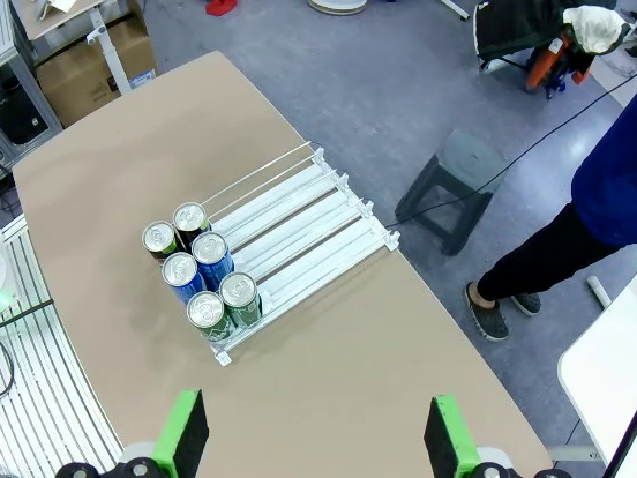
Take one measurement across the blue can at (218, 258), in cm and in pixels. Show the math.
True size ~ 4.8 cm
Endpoints: (199, 266), (230, 254)
Size in the image = sqrt((230 - 199)**2 + (266 - 254)**2) = 33 px
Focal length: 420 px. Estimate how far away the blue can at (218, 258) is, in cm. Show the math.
Depth = focal length * true size / size in the image = 420 * 4.8 / 33 = 61.1 cm
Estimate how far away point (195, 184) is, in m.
0.784
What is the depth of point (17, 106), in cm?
169.1
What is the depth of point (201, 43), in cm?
204.6
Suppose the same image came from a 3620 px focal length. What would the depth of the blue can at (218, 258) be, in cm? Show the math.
Depth = focal length * true size / size in the image = 3620 * 4.8 / 33 = 526.5 cm
